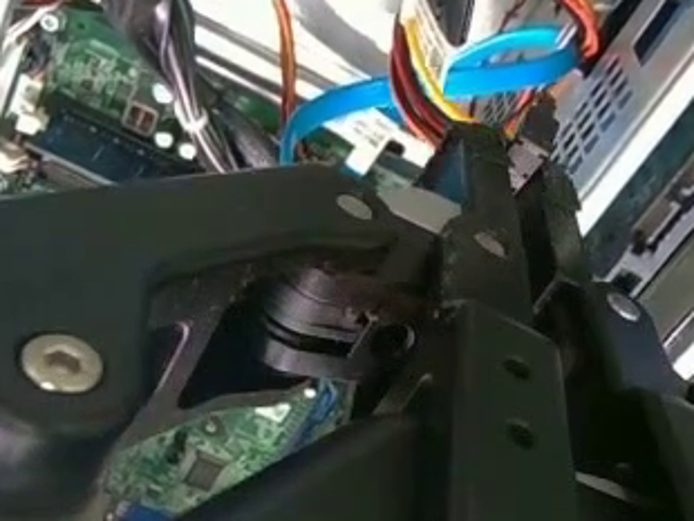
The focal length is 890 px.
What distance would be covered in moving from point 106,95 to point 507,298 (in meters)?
0.249

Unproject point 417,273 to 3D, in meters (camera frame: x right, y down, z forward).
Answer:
(0.010, 0.002, 0.118)

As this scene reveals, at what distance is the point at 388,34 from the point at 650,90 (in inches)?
6.05

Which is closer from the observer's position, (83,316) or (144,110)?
(83,316)

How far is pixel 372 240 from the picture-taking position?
0.114 m

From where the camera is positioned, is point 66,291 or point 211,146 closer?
point 66,291

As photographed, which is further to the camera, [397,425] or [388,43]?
[388,43]

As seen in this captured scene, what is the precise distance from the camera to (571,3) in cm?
22.5

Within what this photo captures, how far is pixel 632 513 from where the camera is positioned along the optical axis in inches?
3.44

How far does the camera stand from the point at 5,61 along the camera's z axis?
0.328m

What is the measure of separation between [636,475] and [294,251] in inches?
1.79

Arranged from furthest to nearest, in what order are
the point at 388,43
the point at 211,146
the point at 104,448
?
the point at 388,43 > the point at 211,146 > the point at 104,448

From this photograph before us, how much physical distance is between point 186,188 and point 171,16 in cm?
14.8

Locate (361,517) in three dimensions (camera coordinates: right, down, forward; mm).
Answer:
(1, 21, 74)

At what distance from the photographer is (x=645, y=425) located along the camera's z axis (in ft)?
0.312

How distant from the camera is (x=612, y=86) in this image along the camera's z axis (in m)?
0.203

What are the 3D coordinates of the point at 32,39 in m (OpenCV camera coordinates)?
(-0.106, -0.075, 0.311)

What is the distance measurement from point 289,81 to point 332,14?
0.040m

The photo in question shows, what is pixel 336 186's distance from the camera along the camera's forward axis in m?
0.115

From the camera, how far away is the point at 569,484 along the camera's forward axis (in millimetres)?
77

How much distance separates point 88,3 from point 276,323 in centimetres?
23.8

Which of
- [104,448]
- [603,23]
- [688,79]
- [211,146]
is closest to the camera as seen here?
[104,448]

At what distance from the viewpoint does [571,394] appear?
114mm
